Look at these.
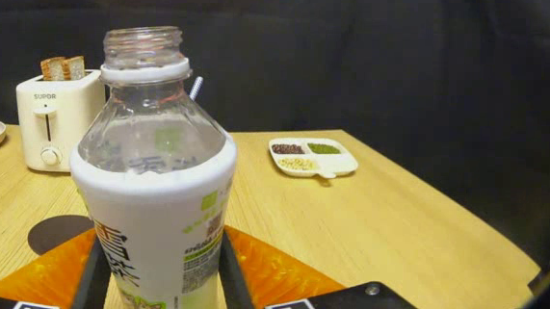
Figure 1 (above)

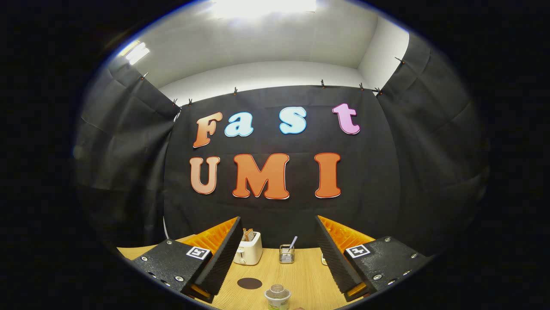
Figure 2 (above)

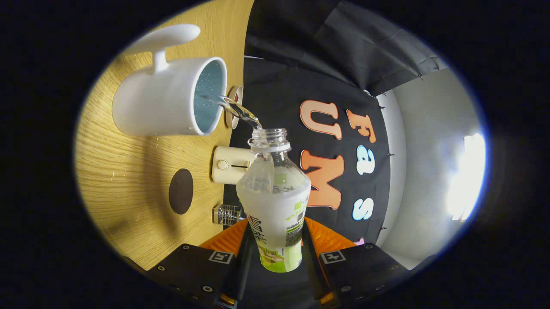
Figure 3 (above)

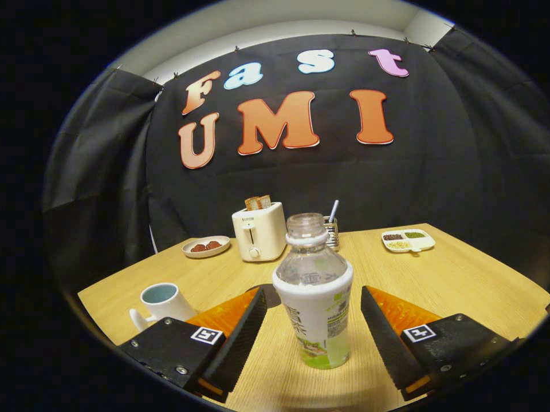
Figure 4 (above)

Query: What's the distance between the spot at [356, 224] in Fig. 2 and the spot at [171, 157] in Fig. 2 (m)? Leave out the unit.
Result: 1.493
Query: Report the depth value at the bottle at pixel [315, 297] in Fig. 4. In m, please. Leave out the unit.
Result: 0.105
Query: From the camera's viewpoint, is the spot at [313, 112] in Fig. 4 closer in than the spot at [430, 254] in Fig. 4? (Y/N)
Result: N
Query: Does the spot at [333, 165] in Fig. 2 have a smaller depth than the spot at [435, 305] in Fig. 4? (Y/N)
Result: N
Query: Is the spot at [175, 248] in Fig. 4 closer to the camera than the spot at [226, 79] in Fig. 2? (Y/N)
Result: Y
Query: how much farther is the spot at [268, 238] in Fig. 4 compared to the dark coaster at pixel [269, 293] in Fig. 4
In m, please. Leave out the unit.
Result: 0.129
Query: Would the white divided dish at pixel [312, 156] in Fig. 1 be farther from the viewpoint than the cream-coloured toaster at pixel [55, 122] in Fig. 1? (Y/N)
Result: Y
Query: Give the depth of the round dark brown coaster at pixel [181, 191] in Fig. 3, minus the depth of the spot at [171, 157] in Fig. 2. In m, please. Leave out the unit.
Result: -0.790
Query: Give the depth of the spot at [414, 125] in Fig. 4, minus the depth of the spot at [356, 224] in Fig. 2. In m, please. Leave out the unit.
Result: -0.115
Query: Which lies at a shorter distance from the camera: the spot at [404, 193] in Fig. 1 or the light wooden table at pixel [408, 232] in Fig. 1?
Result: light wooden table at pixel [408, 232] in Fig. 1
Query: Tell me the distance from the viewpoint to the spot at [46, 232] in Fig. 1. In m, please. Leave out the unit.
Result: 0.264
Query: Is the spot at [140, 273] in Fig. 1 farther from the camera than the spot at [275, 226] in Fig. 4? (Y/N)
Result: N
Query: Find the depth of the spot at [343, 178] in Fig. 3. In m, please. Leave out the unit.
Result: 0.767
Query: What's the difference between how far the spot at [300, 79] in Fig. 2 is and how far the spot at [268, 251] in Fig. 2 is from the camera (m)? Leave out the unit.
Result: 1.031
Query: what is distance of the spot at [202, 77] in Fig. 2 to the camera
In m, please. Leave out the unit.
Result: 1.824
